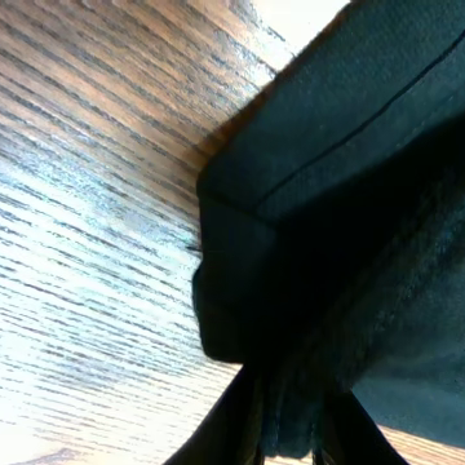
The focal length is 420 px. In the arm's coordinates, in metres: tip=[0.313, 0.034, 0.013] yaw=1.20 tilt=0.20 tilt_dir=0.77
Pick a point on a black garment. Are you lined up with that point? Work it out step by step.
Black garment: at (452, 187)
Where the gripper would land: (277, 331)
Error right in the picture: about 0.041 m
Error up in the picture: about 0.037 m
Picture right, in the arm's axes = (cos(yaw), sin(yaw)) = (cos(1.20), sin(1.20)) = (0.362, 0.932)
Picture up, in the arm's axes = (-sin(yaw), cos(yaw)) = (-0.932, 0.362)
Move = error right * picture right + error up * picture up = 0.041 * (0.362, 0.932) + 0.037 * (-0.932, 0.362) = (-0.020, 0.052) m
Target = tip + move = (0.313, 0.034) + (-0.020, 0.052) = (0.293, 0.086) m
Distance to move = sqrt((-0.020)^2 + 0.052^2) = 0.056 m
Lined up (within 0.02 m)? 0.056 >= 0.02, so no
